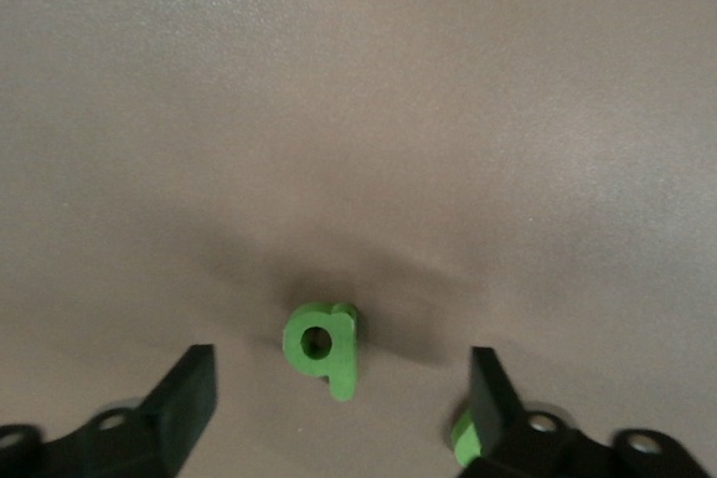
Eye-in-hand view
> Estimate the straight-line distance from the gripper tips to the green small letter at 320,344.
roughly 0.014 metres
